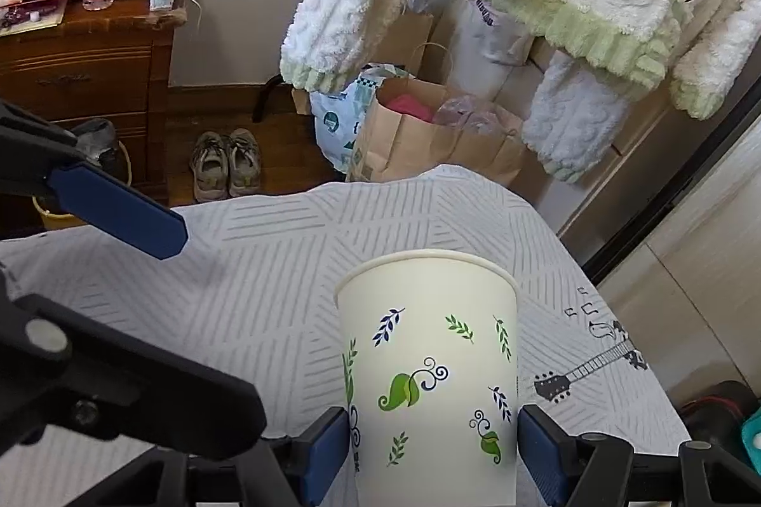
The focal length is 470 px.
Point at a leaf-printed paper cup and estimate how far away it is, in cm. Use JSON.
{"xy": [431, 318], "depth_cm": 13.4}
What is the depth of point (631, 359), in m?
0.285
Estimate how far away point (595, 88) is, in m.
0.718
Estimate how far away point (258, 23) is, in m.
1.055
